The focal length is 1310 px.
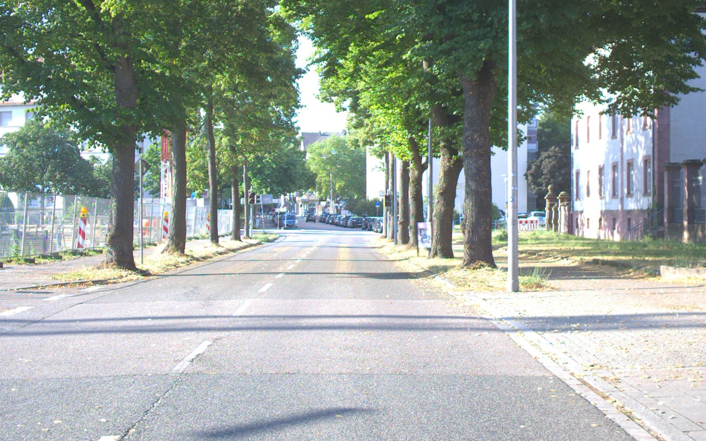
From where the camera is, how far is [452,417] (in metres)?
8.98

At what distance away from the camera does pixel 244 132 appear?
220ft

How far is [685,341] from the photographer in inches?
528

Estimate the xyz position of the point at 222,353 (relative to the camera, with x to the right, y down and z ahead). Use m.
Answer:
(-1.27, 1.28, 12.67)

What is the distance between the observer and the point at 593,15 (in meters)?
28.3

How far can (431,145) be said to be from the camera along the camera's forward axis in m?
49.9

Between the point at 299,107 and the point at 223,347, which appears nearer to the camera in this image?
the point at 223,347

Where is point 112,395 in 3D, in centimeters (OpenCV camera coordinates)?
(-184, 133, 1000)

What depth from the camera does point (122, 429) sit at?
8.41 metres

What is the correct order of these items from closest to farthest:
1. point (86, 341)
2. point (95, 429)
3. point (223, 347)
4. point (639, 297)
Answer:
1. point (95, 429)
2. point (223, 347)
3. point (86, 341)
4. point (639, 297)

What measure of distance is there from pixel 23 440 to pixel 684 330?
849cm

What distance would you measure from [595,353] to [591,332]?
5.75ft

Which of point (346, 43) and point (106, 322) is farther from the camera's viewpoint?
point (346, 43)

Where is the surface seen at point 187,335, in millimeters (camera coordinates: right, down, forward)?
(-1880, 1298, 14786)

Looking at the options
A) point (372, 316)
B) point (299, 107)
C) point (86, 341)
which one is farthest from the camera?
point (299, 107)

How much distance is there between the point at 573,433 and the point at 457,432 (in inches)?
29.1

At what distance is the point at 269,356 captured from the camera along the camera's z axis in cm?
1240

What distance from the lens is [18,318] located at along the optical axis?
697 inches

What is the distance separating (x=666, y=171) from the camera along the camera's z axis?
6371 centimetres

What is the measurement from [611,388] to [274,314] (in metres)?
7.50

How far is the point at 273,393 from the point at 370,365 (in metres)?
1.89

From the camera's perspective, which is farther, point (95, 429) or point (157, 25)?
point (157, 25)

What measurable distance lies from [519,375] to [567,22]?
53.0ft
